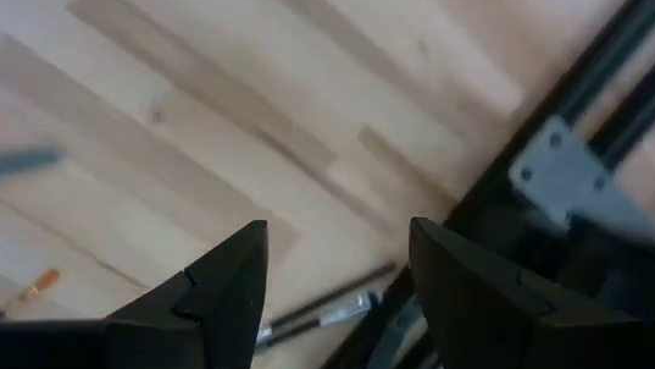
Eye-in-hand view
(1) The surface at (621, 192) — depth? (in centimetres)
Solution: 31.9 cm
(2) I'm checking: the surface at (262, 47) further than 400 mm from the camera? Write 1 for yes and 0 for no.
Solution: 0
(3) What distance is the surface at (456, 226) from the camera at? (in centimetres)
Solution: 29.4 cm
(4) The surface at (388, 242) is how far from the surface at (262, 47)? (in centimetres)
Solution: 17.1 cm
